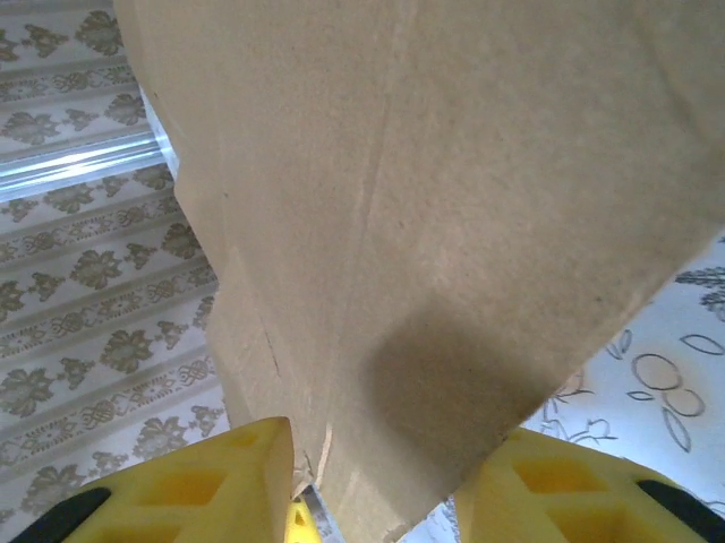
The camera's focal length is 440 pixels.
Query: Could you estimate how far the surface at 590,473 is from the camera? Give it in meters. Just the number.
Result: 0.067
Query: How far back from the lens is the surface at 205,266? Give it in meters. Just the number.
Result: 0.732
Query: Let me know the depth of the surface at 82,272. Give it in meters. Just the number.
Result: 0.678
